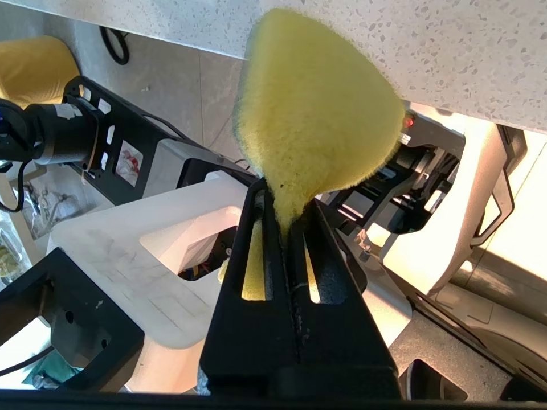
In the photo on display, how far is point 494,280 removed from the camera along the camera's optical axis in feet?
4.05

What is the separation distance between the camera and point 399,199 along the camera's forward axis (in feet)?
3.70

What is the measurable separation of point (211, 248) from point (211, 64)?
4.307 ft

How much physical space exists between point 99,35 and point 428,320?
6.788 feet

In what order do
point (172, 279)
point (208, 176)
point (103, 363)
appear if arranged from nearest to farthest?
point (103, 363) → point (172, 279) → point (208, 176)

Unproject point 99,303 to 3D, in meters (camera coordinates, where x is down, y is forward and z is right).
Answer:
(0.062, 0.224, -0.111)

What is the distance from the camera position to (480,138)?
809 mm

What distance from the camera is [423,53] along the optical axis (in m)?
0.25

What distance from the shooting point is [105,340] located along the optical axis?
8.65 inches

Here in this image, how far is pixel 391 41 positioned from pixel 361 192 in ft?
2.51

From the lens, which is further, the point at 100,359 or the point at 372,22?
the point at 372,22

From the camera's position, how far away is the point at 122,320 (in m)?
0.22

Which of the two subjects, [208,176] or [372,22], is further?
[208,176]

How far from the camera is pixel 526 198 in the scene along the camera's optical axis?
3.582 ft

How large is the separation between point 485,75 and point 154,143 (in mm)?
398

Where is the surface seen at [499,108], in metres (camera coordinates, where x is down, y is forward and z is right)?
(-0.061, 0.243, 0.142)

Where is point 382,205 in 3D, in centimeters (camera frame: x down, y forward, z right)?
(0.1, 95.2, 27.3)

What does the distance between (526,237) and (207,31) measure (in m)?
1.15

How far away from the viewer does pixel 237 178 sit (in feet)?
1.54

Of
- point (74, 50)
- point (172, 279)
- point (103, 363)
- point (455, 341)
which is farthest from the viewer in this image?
point (74, 50)

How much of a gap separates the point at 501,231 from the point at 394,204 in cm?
33.8

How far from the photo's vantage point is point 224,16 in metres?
0.33
